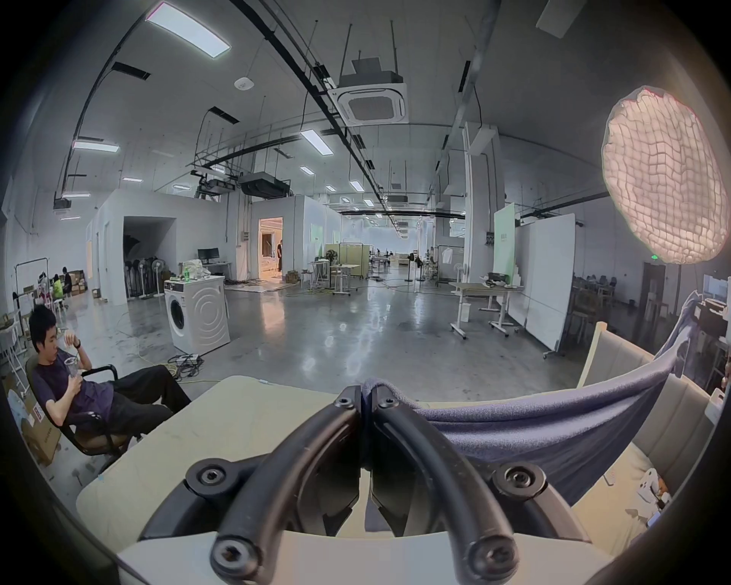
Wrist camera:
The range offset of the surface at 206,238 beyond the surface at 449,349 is 10ft.
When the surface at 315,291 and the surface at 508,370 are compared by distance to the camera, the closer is the surface at 508,370.
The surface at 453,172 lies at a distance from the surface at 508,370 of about 20ft.
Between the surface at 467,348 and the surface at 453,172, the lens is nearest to the surface at 467,348.
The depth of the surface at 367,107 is 8ft.
